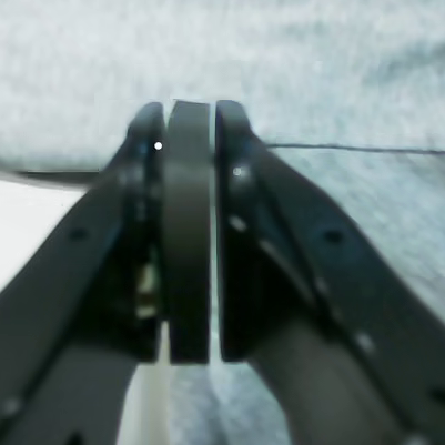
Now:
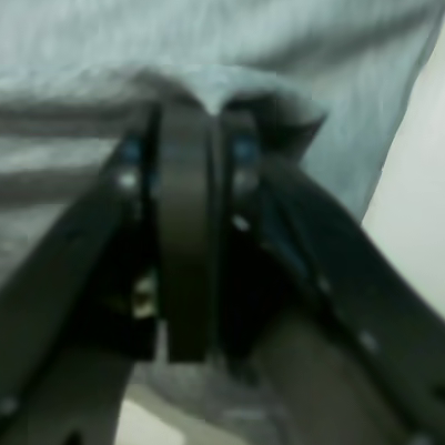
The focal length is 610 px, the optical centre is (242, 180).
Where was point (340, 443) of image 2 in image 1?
on the gripper
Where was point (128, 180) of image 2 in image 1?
on the gripper
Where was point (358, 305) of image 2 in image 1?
on the gripper
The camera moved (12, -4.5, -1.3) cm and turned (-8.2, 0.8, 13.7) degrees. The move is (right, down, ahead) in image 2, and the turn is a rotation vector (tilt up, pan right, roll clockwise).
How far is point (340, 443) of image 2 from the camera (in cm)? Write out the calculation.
Match in image 1: it moves with the camera, so can't triangulate
Depth ≈ 7.0 cm
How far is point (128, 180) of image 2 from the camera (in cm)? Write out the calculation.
Match in image 1: it moves with the camera, so can't triangulate
Depth ≈ 9.4 cm
